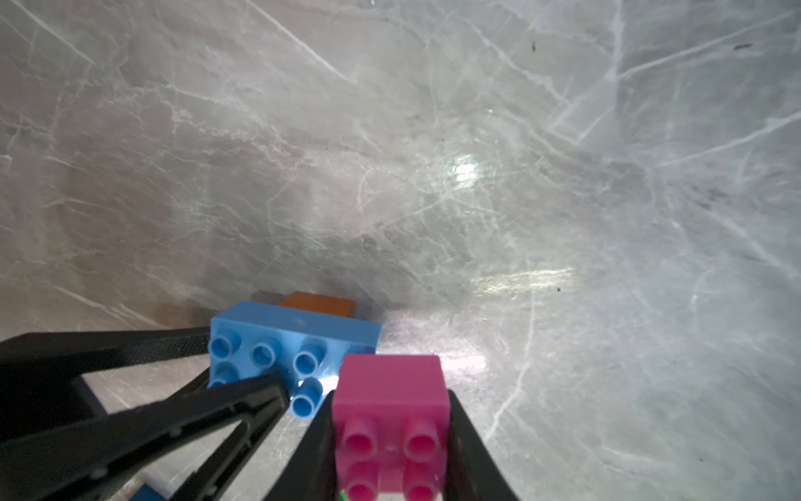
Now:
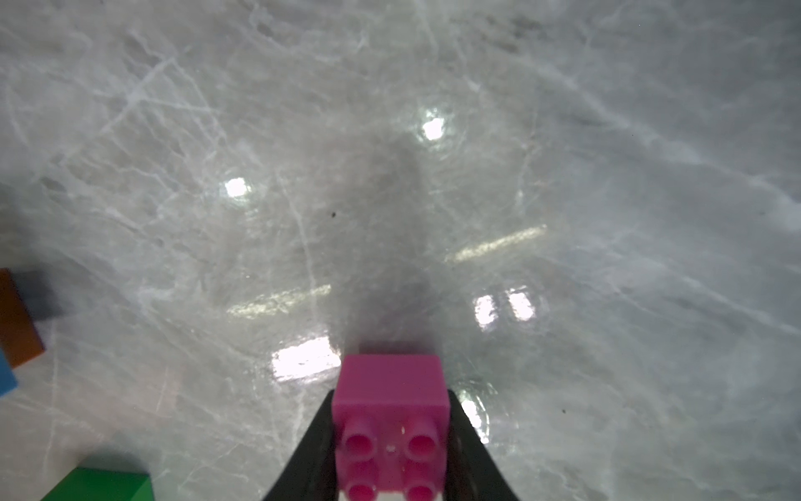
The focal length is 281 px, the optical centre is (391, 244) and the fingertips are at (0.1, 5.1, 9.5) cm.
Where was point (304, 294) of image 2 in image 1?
[523, 340]
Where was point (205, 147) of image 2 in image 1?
[482, 233]
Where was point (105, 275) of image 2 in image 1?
[382, 303]
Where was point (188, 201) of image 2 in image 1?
[459, 265]
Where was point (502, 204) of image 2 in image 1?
[680, 301]
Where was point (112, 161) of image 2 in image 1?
[415, 232]
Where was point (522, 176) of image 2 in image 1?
[698, 285]
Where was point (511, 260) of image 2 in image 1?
[679, 340]
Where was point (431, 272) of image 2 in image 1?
[619, 339]
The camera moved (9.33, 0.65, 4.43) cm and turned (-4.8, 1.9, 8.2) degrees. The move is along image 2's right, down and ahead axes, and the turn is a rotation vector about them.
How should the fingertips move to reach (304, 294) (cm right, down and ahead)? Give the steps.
In image 1: (523, 340)
Lens distortion: small
Corrected for the turn = (523, 340) rotated by (4.8, -1.9, -8.2) degrees = (519, 295)
Parallax in x = 519 - 304 = 215 px
Pixels from centre = 519 - 391 = 128 px
Depth = (focal length * move right - pixels from centre * move ahead) / parallax = (281 * 9.33 - 128 * 4.43) / 215 = (2621.73 - 567.04) / 215 = 2054.69 / 215 = 9.6 cm
Right of the camera = (x - centre x) * depth / focal length = (304 - 391) * 9.6 / 281 = -3.0 cm
Down from the camera = (y - centre y) * depth / focal length = (294 - 244) * 9.6 / 281 = 1.7 cm
Offset = (right, down, depth) - fingertips = (-3.0, 1.7, 9.6) - (0.1, 5.1, 9.5) = (-3.1, -3.4, 0.1) cm
If I closed now, would that point be between the fingertips? no
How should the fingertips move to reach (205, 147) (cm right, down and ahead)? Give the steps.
In image 1: (482, 233)
Lens distortion: small
Corrected for the turn = (482, 233) rotated by (4.8, -1.9, -8.2) degrees = (468, 197)
Parallax in x = 468 - 205 = 263 px
Pixels from centre = 468 - 391 = 77 px
Depth = (focal length * move right - pixels from centre * move ahead) / parallax = (281 * 9.33 - 77 * 4.43) / 263 = (2621.73 - 341.11) / 263 = 2280.62 / 263 = 8.7 cm
Right of the camera: about -5.8 cm
Down from the camera: about -2.8 cm
Offset = (right, down, depth) - fingertips = (-5.8, -2.8, 8.7) - (0.1, 5.1, 9.5) = (-5.9, -7.9, -0.8) cm
If I closed now, would that point be between the fingertips? no
